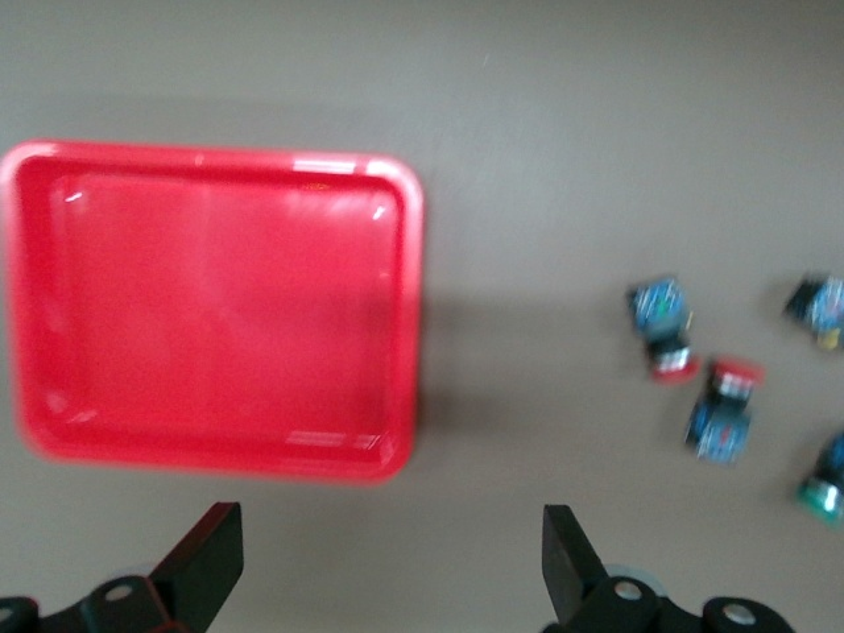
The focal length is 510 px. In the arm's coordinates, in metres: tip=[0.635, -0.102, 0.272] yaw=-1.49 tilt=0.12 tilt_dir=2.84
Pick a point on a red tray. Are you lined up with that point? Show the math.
Red tray: pixel (215, 302)
Going straight down, the gripper lands at: (428, 329)
Offset right in the picture ≈ -0.182 m
Offset up in the picture ≈ 0.027 m
Picture right, in the arm's axes = (cos(yaw), sin(yaw)) = (cos(-1.49), sin(-1.49)) = (0.081, -0.997)
Picture up, in the arm's axes = (-sin(yaw), cos(yaw)) = (0.997, 0.081)
Move = offset right × picture right + offset up × picture up = -0.182 × (0.081, -0.997) + 0.027 × (0.997, 0.081) = (0.012, 0.184) m
Goal = tip + move = (0.635, -0.102) + (0.012, 0.184) = (0.647, 0.082) m
Length of the move = √(0.012² + 0.184²) = 0.184 m
Lined up (within 0.02 m)? 0.184 ≥ 0.02, so no
